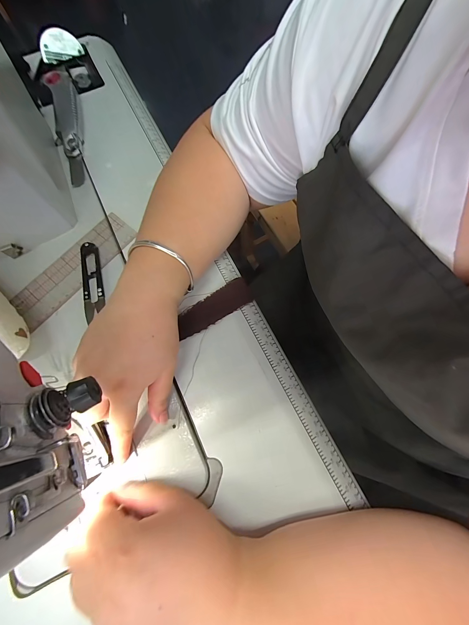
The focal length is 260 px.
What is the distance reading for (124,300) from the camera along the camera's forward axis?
8.66 inches

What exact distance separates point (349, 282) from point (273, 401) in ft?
0.439

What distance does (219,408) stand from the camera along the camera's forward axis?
259mm

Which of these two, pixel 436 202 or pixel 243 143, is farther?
pixel 243 143

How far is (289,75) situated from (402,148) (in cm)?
11.1

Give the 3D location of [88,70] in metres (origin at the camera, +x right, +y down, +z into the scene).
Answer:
(-0.232, -0.386, 0.421)

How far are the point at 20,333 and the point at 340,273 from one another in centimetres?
31.1

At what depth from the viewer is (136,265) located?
0.227 m

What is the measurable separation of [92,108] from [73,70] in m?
0.089

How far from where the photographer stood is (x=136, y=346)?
0.210 metres

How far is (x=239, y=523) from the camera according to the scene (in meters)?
0.229

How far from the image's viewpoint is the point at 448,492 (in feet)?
1.034

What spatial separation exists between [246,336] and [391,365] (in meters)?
0.135

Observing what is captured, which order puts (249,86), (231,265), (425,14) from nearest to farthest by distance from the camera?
1. (425,14)
2. (249,86)
3. (231,265)

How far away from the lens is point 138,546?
6.73 inches

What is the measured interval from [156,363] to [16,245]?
23.8cm

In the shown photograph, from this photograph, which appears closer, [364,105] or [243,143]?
[364,105]

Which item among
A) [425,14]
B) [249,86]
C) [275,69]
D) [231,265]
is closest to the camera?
[425,14]

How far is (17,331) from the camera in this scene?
26.4 centimetres

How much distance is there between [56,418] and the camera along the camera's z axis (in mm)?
141

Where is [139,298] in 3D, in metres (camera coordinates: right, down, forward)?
(-0.078, -0.011, 0.217)

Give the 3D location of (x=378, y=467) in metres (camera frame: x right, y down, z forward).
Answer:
(0.189, 0.204, 0.347)
